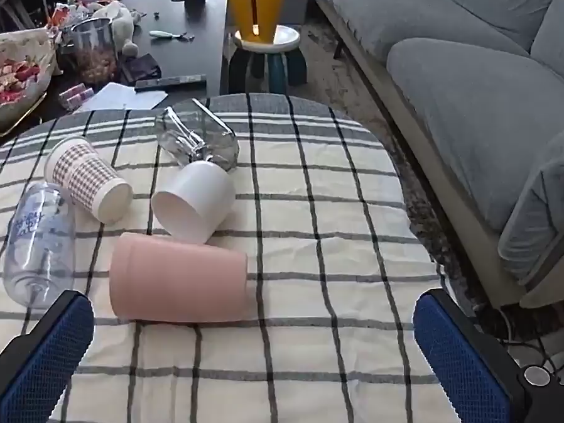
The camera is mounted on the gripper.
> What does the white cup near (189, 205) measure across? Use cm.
8.4 centimeters
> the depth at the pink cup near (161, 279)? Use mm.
285 millimeters
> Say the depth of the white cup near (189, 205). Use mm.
344 millimeters
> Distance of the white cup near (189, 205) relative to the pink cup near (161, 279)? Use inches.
3.2 inches
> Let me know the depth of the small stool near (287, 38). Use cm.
141.1 centimeters
